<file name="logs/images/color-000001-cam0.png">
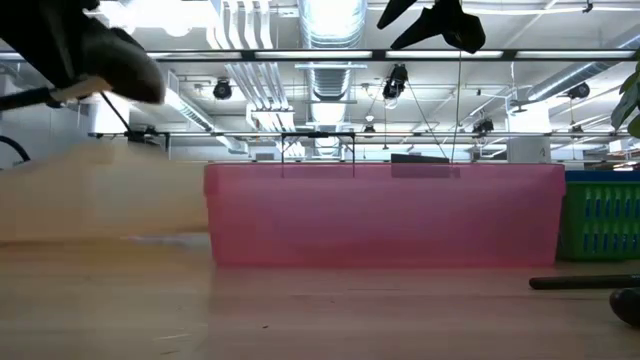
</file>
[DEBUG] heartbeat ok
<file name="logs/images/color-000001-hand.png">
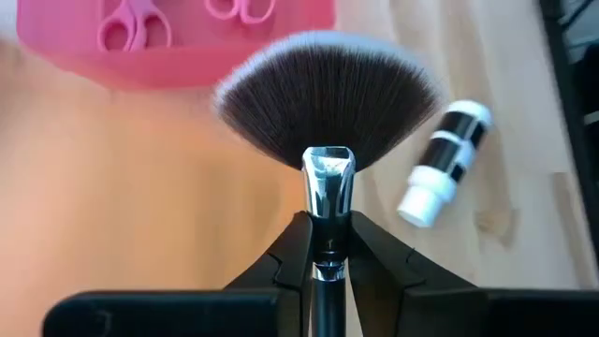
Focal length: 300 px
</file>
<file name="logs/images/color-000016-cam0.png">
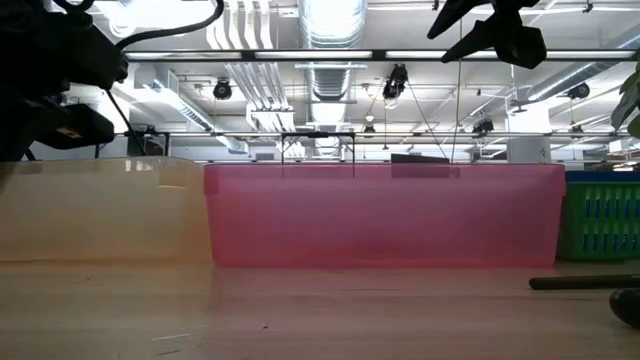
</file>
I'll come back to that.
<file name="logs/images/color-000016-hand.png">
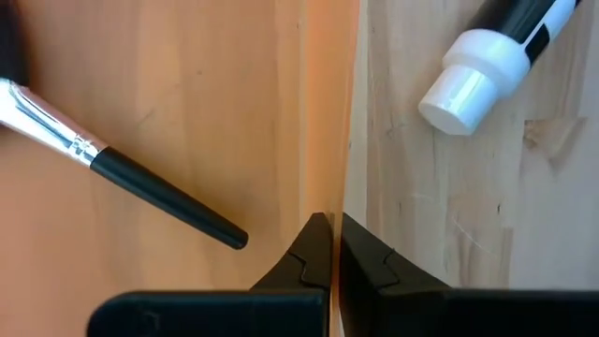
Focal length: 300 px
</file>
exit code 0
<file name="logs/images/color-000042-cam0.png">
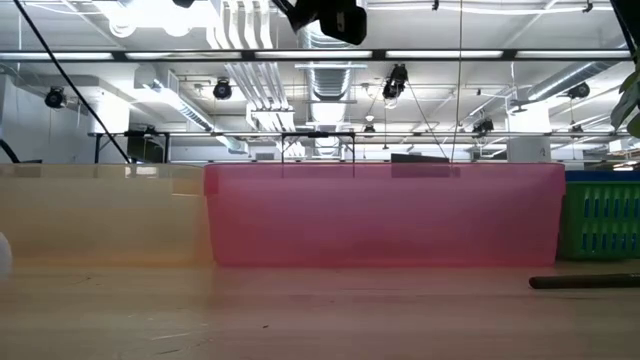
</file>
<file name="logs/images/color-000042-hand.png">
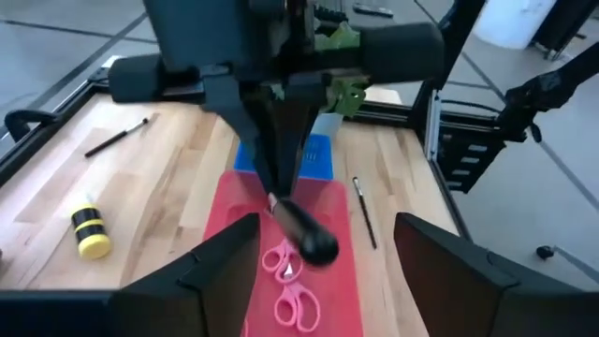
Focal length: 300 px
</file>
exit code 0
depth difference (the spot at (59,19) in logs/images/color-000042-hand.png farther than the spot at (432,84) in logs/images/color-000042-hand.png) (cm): 226
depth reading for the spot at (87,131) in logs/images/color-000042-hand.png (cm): 57
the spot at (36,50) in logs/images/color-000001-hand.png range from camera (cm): 17
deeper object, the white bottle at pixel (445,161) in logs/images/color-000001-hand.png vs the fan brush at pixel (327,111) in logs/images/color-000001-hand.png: white bottle
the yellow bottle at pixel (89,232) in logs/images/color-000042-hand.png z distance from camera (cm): 38
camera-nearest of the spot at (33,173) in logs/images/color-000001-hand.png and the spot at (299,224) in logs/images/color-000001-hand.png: spot at (299,224) in logs/images/color-000001-hand.png
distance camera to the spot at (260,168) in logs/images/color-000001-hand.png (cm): 23
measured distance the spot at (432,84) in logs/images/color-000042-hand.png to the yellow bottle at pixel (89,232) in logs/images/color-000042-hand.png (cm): 67
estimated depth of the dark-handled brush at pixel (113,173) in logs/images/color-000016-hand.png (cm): 12
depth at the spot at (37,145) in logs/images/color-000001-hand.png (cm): 22
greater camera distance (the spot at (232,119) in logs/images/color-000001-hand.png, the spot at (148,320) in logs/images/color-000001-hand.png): spot at (232,119) in logs/images/color-000001-hand.png
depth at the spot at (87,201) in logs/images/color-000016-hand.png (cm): 14
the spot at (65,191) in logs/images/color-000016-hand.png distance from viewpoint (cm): 13
